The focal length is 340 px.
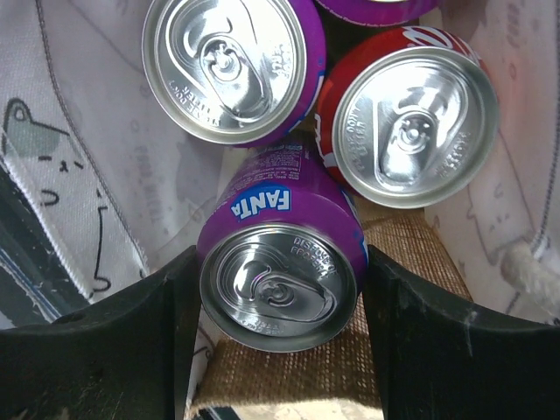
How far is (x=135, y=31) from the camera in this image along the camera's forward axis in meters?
0.131

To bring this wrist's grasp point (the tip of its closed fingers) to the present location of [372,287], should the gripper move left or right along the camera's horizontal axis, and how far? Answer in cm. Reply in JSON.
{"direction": "right", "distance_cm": 3.2}

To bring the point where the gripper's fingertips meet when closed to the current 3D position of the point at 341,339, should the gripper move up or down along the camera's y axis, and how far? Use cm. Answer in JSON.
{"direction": "down", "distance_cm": 3.5}

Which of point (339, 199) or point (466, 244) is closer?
point (339, 199)

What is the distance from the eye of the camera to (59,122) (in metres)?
0.107

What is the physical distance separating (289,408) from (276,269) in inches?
2.07

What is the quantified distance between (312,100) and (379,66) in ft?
0.080

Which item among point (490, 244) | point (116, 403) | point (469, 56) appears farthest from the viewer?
point (490, 244)

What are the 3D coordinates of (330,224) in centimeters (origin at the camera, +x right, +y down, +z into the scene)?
(1.5, 0.3, 11.3)

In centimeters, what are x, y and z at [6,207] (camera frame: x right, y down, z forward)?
(-23.2, -0.6, 28.2)

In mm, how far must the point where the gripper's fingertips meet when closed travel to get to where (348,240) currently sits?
41

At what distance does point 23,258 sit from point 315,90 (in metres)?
0.317

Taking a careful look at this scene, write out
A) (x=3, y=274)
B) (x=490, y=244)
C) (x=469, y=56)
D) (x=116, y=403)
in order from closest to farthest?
(x=116, y=403) → (x=469, y=56) → (x=490, y=244) → (x=3, y=274)

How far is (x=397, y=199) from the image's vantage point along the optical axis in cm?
12.6

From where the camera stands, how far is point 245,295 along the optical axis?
0.393 feet

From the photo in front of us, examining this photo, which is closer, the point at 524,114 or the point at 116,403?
the point at 116,403

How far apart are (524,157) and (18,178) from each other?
0.522ft

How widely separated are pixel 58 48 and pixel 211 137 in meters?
0.053

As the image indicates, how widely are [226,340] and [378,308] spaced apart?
0.248ft

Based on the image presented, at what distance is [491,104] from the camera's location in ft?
0.356

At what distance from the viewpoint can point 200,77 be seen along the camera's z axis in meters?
0.113

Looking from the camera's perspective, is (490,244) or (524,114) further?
(490,244)

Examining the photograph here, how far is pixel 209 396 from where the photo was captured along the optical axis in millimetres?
134

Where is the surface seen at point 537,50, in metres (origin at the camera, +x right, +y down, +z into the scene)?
(0.071, -0.047, 0.096)

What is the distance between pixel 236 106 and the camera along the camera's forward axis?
116 millimetres

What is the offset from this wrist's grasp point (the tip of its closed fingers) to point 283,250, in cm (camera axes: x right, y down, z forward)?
(0.1, -0.4, -3.8)

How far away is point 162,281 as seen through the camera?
0.331 feet
